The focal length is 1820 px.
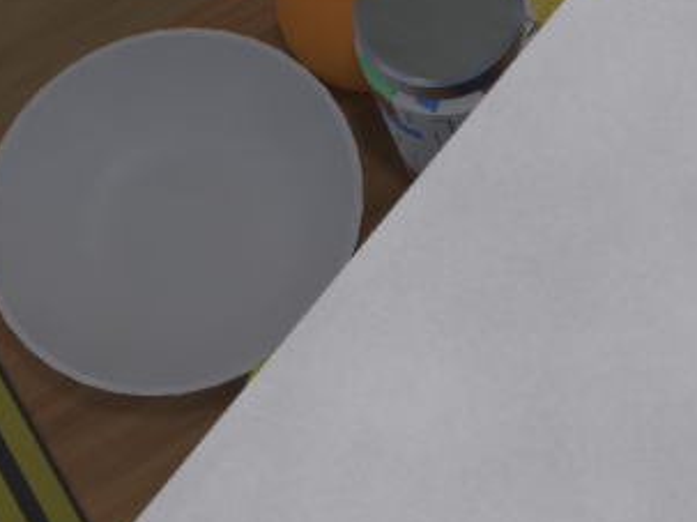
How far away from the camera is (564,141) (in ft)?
0.827

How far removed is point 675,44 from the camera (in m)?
0.253

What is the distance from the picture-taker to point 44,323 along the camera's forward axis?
717 millimetres

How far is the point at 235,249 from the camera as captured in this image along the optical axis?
73.5cm

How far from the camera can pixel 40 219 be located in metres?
0.740

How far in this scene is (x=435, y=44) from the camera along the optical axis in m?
0.606

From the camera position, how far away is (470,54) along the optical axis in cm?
60.2
